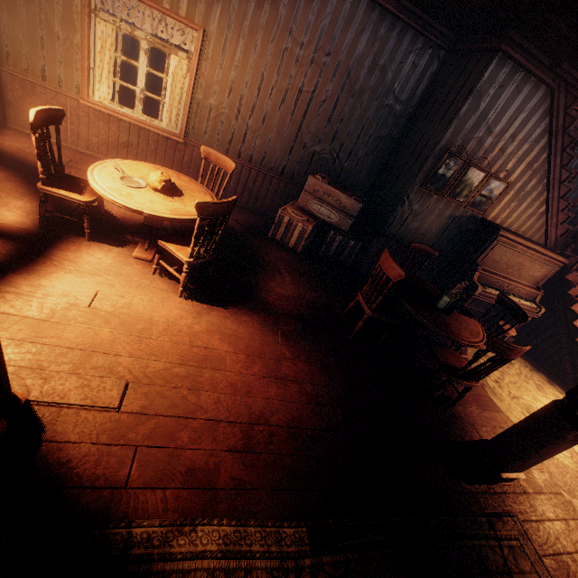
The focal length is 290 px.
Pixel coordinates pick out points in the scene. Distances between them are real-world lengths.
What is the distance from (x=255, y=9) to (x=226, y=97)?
122cm

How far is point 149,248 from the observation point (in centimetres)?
369

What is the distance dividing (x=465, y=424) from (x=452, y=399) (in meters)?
0.35

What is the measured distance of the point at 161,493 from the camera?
6.22 ft

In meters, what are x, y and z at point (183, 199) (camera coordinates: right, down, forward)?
(-1.26, -1.07, 3.45)

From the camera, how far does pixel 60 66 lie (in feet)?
14.5

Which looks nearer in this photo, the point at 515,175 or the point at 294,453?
the point at 294,453

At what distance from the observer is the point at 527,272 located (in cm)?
570

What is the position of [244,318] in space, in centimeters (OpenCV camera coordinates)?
(-54, 35, 349)

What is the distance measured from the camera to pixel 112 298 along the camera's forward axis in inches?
116

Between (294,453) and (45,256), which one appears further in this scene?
(45,256)

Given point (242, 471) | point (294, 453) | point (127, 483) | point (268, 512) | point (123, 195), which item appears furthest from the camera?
point (123, 195)

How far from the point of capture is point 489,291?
5352mm

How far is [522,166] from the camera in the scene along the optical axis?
194 inches

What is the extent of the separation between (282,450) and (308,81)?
18.0ft

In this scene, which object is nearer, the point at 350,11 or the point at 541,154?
the point at 350,11

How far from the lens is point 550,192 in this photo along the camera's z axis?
5.23 metres

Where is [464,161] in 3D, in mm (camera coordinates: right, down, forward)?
(2863, -2083, 4711)

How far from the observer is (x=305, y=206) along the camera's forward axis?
5.39 m

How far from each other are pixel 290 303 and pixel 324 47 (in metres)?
4.17

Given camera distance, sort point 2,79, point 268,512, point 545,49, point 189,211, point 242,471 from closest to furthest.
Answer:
point 268,512 < point 242,471 < point 189,211 < point 545,49 < point 2,79

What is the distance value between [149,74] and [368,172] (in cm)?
804

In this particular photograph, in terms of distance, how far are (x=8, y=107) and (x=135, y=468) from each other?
599cm
